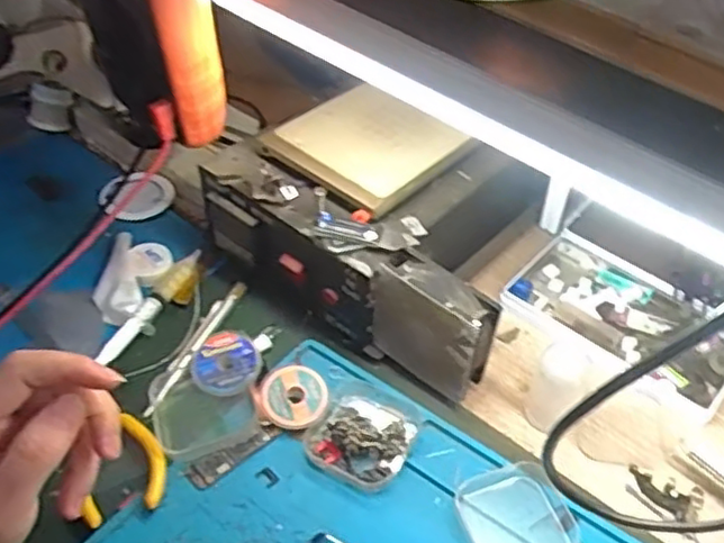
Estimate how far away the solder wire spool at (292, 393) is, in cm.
48.5
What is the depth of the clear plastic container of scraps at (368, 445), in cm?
47.0
